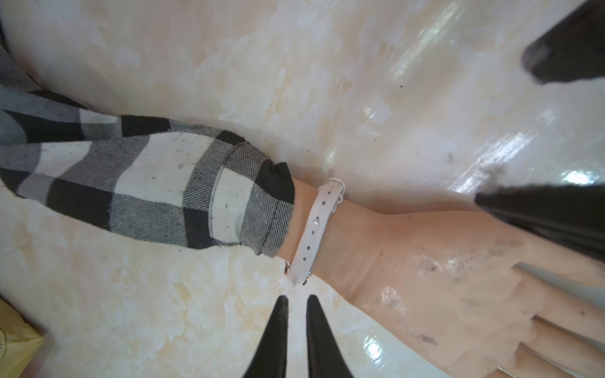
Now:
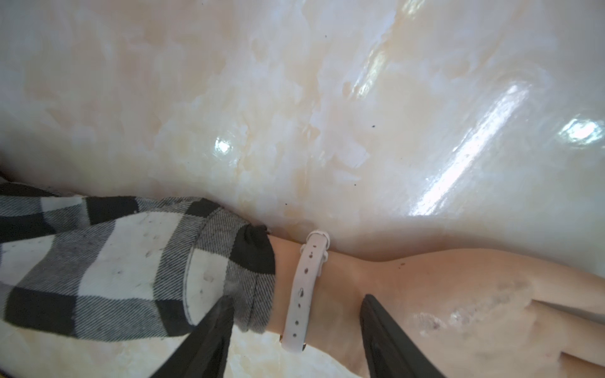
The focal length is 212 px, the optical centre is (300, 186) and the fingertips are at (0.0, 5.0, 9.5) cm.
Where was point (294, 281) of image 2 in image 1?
[311, 211]
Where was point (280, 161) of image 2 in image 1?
[310, 108]
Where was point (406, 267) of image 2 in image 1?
[413, 219]
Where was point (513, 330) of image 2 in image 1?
[499, 284]
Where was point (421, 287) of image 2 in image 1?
[424, 232]
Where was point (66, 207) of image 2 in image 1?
[100, 123]
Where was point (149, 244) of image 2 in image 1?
[182, 158]
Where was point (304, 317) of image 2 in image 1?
[316, 243]
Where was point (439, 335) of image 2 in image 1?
[434, 277]
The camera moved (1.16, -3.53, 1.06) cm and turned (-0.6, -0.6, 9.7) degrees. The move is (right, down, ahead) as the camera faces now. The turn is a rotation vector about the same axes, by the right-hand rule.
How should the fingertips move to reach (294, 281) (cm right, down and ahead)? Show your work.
Match in image 1: (311, 211)
Lens distortion: small
Corrected for the turn = (311, 211) rotated by (0.6, 0.6, -9.7) degrees = (317, 206)
Shift in y = 206 - 281 = -75 px
Pixels from centre = 206 - 186 = 20 px
Depth = (focal length · move down - pixels from centre · move ahead) / shift = (212 · (-3.53) - 20 · 1.06) / (-75) = (-748.36 - 21.2) / (-75) = -769.56 / (-75) = 10.3 cm
Right of the camera ≈ -0.3 cm
Down from the camera ≈ 4.3 cm
From the fingertips = (right, down, depth) - fingertips = (-0.3, 4.3, 10.3) - (0.0, 5.0, 9.5) = (-0.3, -0.7, 0.8) cm
Would the fingertips close on that exact spot? maybe
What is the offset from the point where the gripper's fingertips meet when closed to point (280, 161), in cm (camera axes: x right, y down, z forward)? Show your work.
Match in image 1: (310, 108)
Lens distortion: small
Corrected for the turn = (310, 108) rotated by (0.6, 0.6, -9.7) degrees = (299, 105)
Shift in y = 105 - 161 = -56 px
Pixels from centre = 105 - 186 = -81 px
Depth = (focal length · move down - pixels from centre · move ahead) / shift = (212 · (-3.53) - (-81) · 1.06) / (-56) = (-748.36 - (-85.86)) / (-56) = -662.5 / (-56) = 11.8 cm
Right of the camera = (x - centre x) · depth / focal length = (280 - 300) · 11.8 / 212 = -1.1 cm
Down from the camera = (y - centre y) · depth / focal length = (161 - 186) · 11.8 / 212 = -1.4 cm
From the fingertips = (right, down, depth) - fingertips = (-1.1, -1.4, 11.8) - (0.0, 5.0, 9.5) = (-1.1, -6.4, 2.3) cm
Would the fingertips close on that exact spot? no
